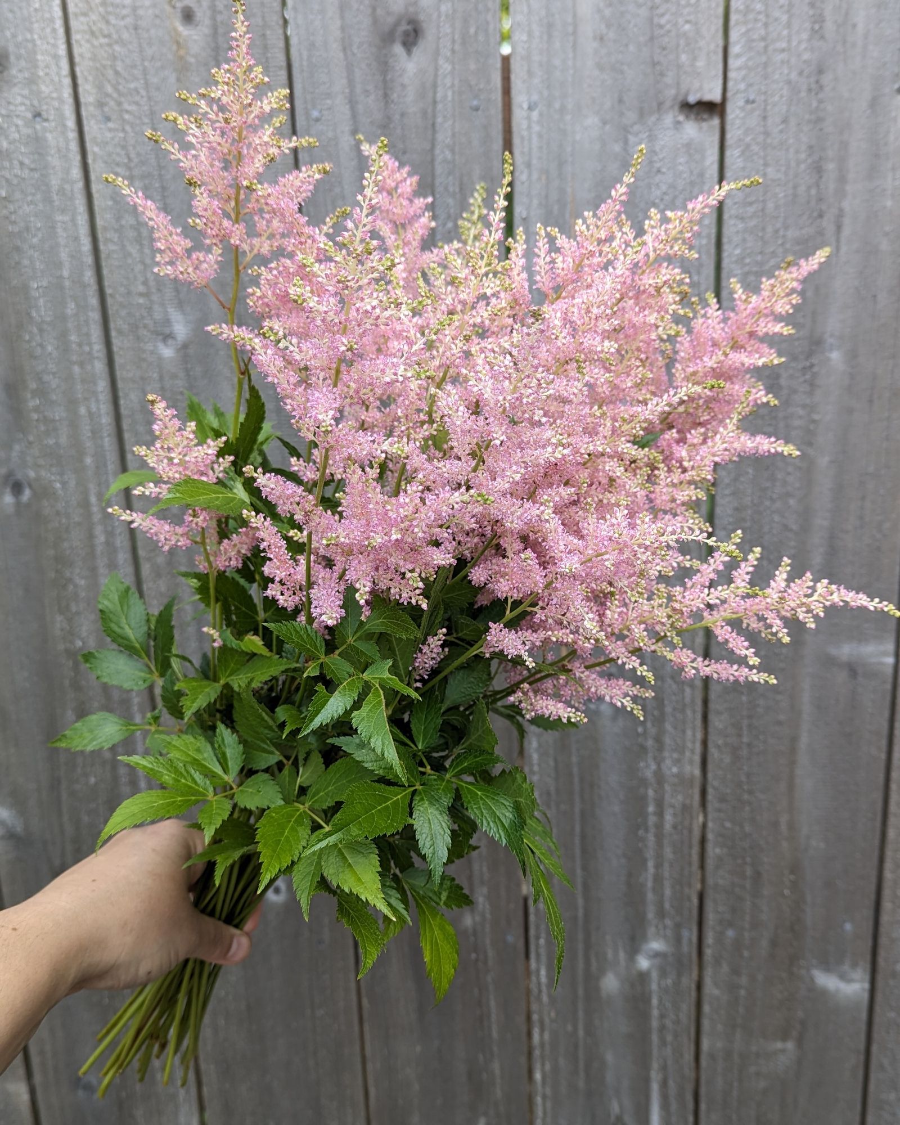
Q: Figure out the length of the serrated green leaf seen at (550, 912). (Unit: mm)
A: 76
